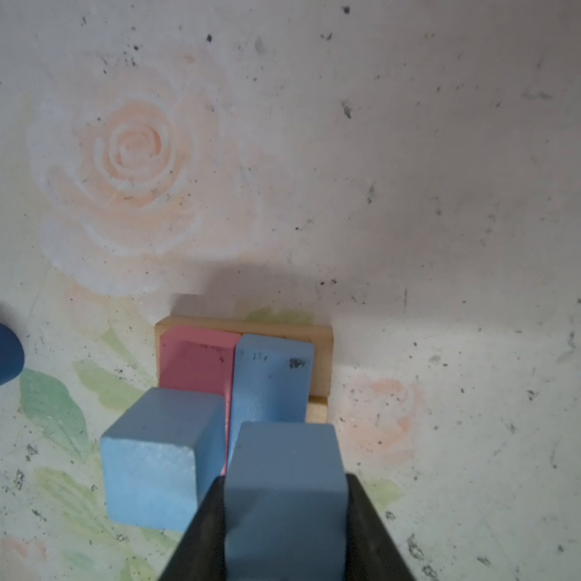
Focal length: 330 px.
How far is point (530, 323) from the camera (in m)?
0.134
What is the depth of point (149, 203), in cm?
14.0
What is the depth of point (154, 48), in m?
0.127
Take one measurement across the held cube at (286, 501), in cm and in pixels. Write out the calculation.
True span ≈ 3.0 cm
Opposite edges: (224, 501), (348, 501)
Span in pixels = 348 − 224 = 124 px
